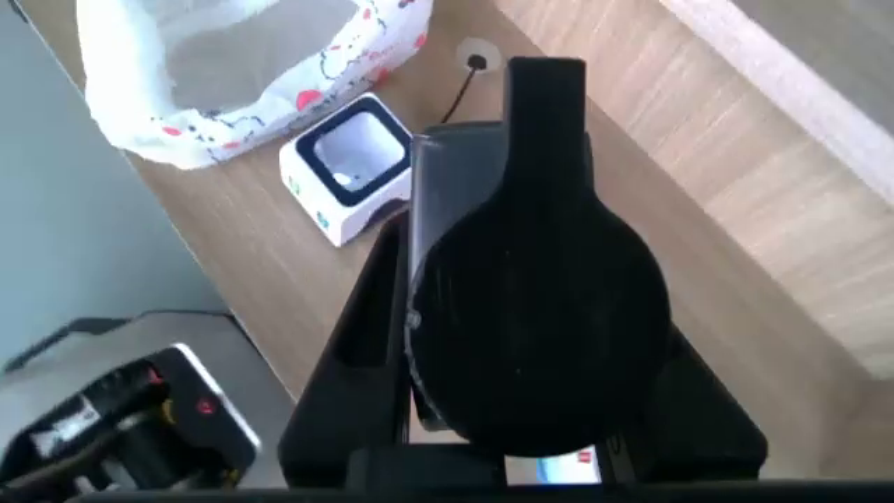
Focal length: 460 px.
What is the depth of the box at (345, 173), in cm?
42.8
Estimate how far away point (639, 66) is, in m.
0.498
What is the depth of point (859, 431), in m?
0.440
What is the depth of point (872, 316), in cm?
44.0
